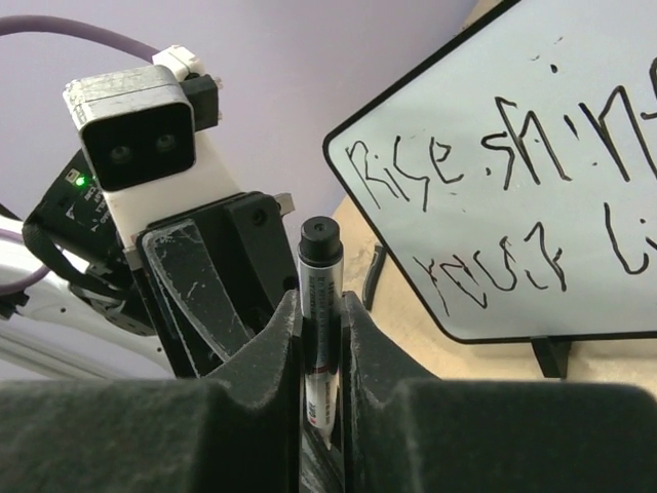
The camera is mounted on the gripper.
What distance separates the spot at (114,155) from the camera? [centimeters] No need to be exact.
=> 17
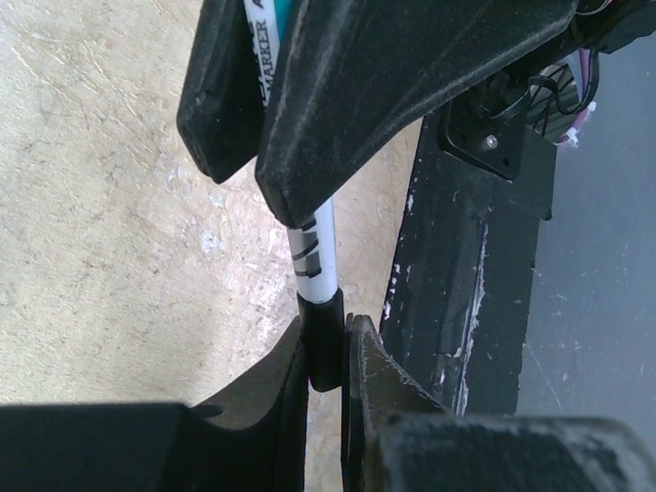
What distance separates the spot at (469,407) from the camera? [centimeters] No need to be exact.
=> 26
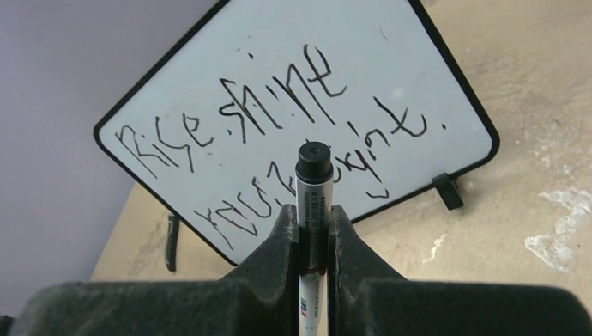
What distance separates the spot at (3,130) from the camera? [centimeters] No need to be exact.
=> 67
